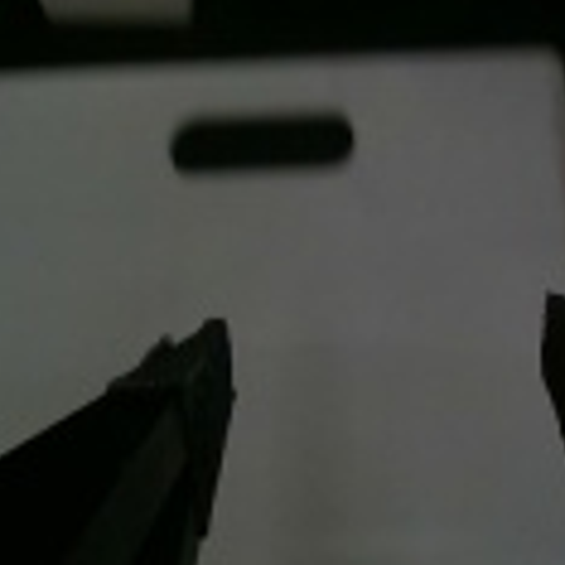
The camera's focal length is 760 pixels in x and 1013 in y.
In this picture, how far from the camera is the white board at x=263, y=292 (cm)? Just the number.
31.4

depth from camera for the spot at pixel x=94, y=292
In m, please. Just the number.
0.322

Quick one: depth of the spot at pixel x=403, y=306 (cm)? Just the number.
30.5

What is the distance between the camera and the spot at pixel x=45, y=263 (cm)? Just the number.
33.0

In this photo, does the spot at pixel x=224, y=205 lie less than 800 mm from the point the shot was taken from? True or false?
True.

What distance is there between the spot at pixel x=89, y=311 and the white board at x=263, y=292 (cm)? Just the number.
7.2

